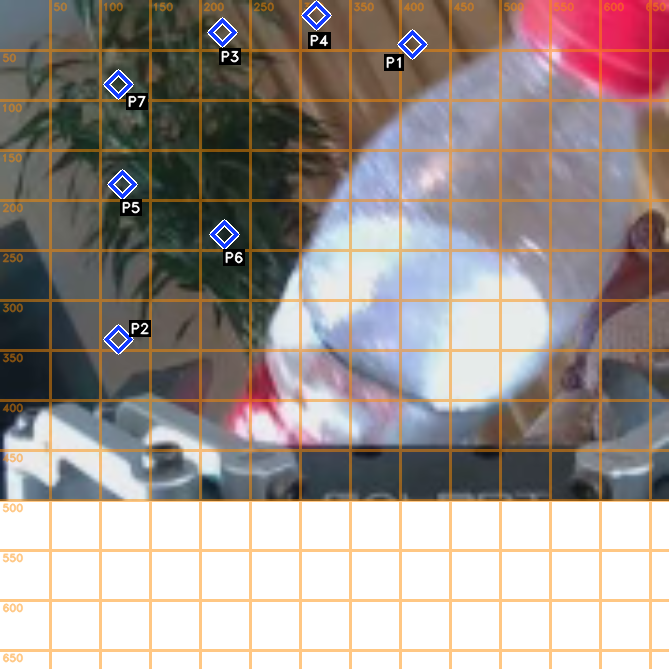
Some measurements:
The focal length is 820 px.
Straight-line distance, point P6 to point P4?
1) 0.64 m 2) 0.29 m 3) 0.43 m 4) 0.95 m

4

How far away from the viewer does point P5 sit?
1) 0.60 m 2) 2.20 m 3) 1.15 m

2

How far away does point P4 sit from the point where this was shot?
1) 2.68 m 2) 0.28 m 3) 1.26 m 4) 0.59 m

1

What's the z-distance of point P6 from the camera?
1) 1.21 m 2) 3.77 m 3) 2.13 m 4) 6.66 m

3

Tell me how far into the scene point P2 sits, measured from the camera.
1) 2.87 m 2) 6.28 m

1

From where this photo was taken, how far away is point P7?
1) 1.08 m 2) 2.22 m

2

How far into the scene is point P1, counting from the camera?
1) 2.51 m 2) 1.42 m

1

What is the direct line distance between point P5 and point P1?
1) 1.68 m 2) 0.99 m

2

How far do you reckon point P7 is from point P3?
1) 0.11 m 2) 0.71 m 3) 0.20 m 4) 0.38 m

2

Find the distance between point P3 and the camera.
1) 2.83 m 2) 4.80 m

1

